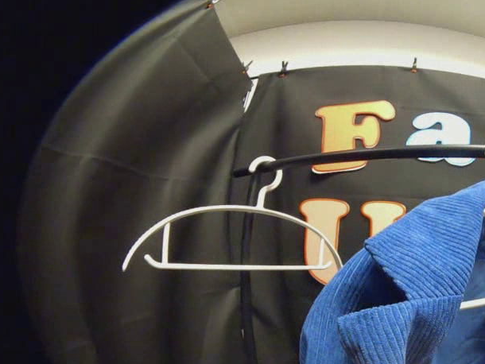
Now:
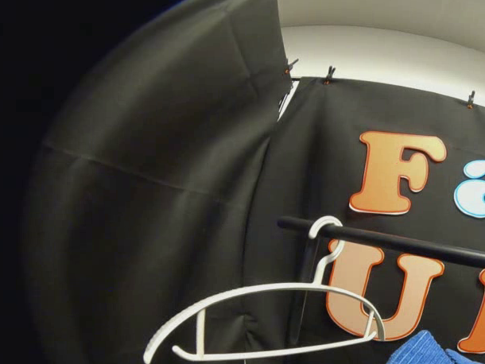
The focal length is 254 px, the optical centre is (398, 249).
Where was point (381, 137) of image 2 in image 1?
[334, 109]
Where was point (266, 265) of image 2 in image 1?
[251, 239]
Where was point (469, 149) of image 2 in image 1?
[417, 106]
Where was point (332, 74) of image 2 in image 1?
[286, 67]
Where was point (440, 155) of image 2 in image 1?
[390, 114]
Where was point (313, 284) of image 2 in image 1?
[255, 207]
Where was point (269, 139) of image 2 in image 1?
[239, 129]
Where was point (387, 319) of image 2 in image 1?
hidden
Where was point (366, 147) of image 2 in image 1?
[322, 120]
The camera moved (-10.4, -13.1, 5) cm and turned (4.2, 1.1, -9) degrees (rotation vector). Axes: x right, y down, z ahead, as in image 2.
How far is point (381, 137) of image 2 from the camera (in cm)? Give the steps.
Match in image 1: (334, 109)
Lens distortion: too large to triangulate
Estimated depth ≈ 76.2 cm
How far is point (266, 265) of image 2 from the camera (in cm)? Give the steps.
Match in image 1: (251, 239)
Lens distortion: too large to triangulate
Estimated depth ≈ 71.8 cm
